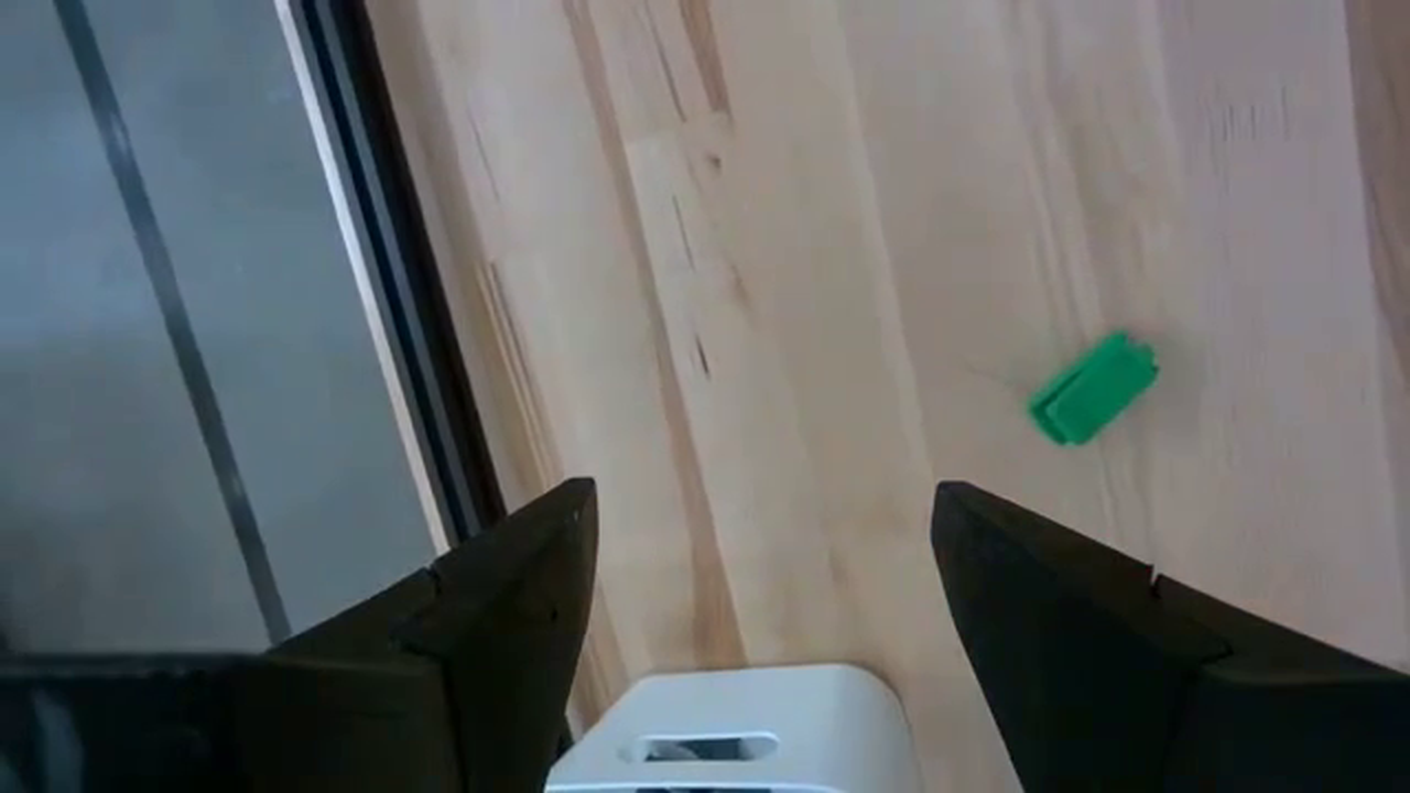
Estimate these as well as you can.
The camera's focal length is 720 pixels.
### If the white bin seen at (796, 728) were picked up and set down at the green block seen at (1085, 397), which way would it have moved across the image: left or right?
right

### if the fingers only open to 4 cm, is the green block seen at (1085, 397) too wide for them? Yes or no?
No

### To get the white bin seen at (796, 728) to the green block seen at (1085, 397), which way does it have to go in the frame: down or up?
up

